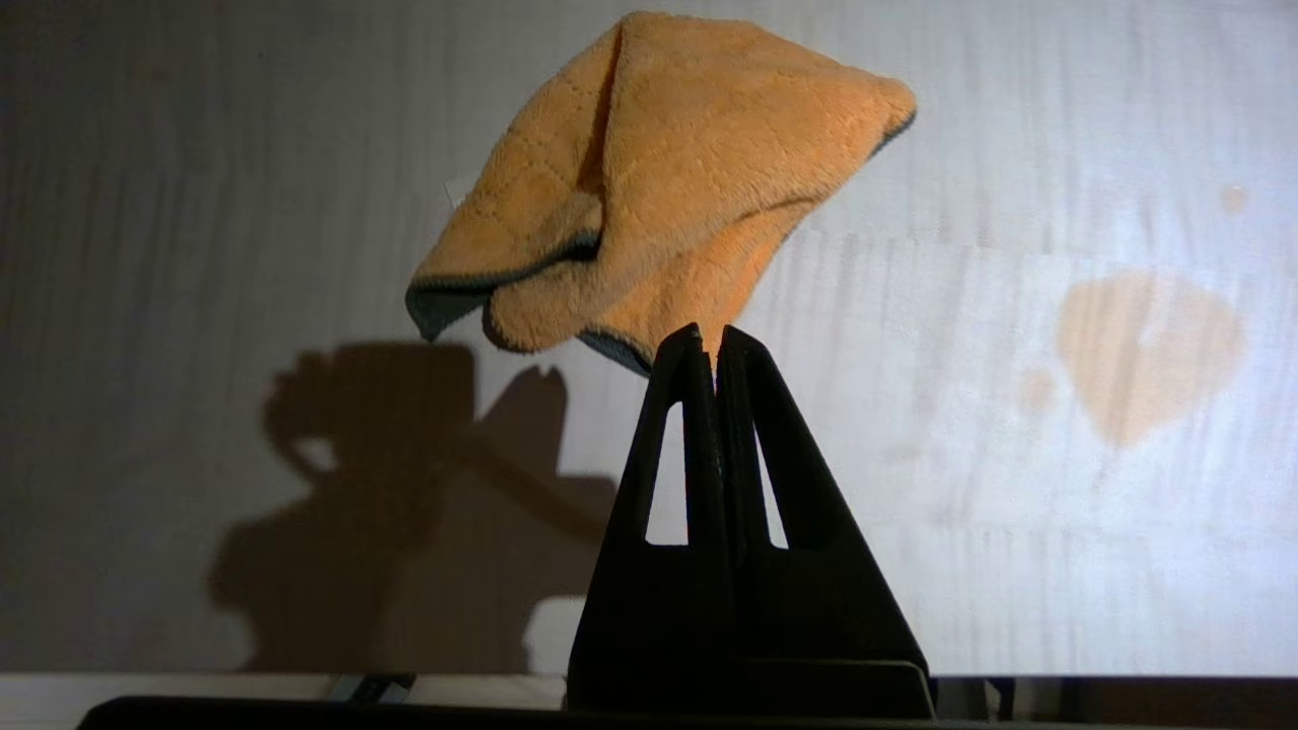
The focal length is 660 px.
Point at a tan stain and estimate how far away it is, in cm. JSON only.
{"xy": [1145, 350], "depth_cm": 33.4}
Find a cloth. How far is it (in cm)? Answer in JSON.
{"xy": [659, 181], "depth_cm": 22.0}
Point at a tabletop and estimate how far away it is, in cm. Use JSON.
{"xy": [1014, 568], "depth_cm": 32.6}
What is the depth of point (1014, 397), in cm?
32.3
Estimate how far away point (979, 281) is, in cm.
31.9
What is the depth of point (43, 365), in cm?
26.1
